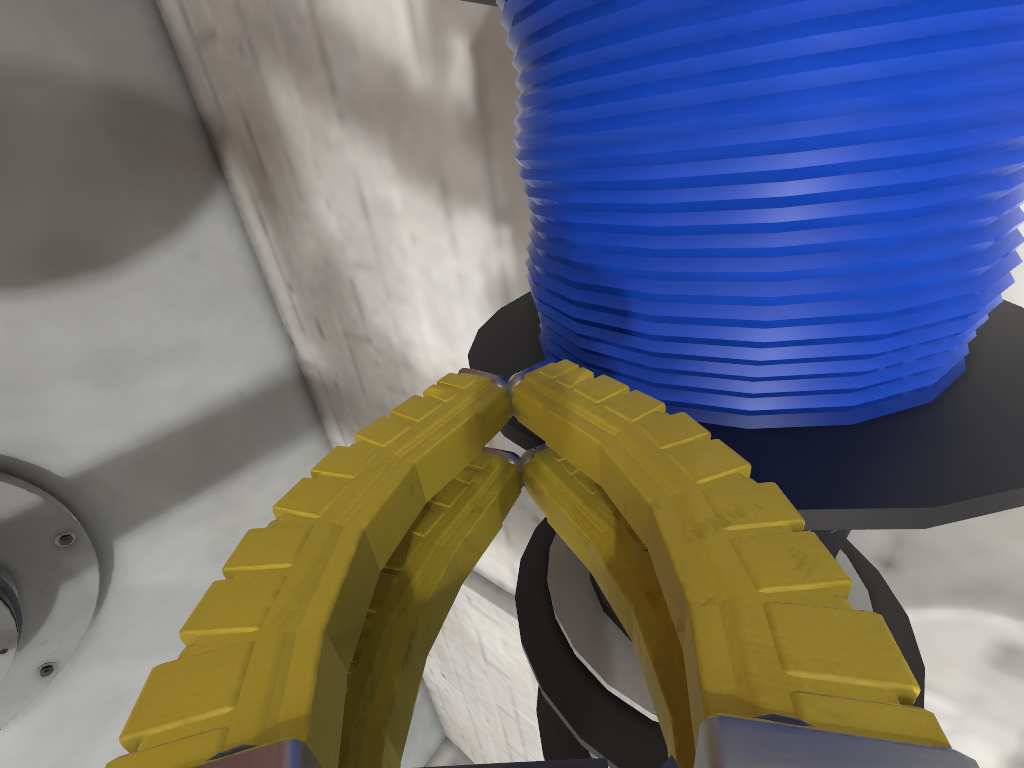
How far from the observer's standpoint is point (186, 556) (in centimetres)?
99.3

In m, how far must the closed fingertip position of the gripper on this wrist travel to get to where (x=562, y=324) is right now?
0.052

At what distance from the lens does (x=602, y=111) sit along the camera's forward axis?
0.419ft

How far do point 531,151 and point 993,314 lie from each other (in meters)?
0.211

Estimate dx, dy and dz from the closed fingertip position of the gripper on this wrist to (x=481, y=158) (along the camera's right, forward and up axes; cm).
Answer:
(-3.5, 35.8, 26.5)

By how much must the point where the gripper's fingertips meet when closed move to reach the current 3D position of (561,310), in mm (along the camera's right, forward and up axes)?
(17, 27, 42)

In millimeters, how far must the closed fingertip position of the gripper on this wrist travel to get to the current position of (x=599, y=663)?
194

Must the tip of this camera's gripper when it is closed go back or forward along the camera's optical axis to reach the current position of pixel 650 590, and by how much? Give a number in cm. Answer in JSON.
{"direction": "back", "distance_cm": 4.7}

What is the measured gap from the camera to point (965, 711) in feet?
1.471

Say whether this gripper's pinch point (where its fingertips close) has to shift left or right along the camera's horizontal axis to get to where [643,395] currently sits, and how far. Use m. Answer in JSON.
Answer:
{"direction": "right", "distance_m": 0.031}

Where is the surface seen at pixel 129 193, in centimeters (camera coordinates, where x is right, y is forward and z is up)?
(-66.8, 79.1, 33.3)

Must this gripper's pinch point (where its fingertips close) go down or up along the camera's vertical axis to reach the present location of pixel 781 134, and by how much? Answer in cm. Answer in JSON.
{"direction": "up", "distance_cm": 7.3}

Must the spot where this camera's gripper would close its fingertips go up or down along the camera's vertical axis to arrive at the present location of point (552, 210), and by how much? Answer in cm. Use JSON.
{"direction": "up", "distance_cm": 7.7}

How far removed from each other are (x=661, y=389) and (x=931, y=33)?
0.106 m

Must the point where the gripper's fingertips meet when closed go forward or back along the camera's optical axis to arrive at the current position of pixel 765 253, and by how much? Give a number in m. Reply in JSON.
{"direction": "back", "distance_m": 0.022}

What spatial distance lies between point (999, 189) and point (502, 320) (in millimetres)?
197

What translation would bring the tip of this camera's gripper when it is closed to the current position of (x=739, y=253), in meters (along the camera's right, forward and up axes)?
(0.062, -0.019, 0.051)

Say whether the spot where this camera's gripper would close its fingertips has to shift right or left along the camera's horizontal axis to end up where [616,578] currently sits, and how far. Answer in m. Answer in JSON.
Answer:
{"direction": "right", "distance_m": 0.022}

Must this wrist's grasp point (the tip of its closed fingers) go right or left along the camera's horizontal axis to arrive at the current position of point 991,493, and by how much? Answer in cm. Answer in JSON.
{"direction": "right", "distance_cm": 12.0}

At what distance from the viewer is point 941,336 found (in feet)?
0.438
